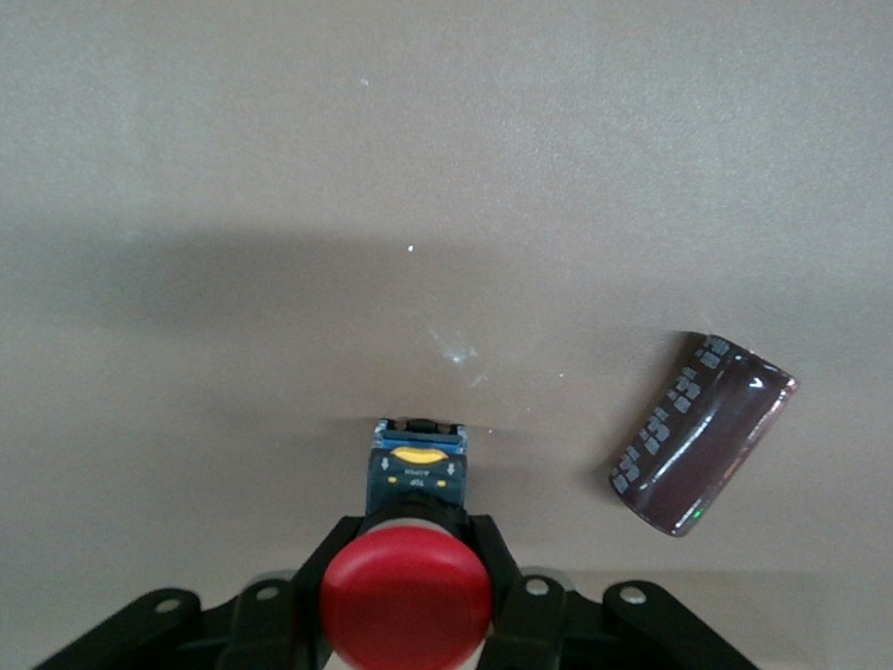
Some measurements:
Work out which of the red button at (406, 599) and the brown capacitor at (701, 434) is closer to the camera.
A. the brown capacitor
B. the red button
B.
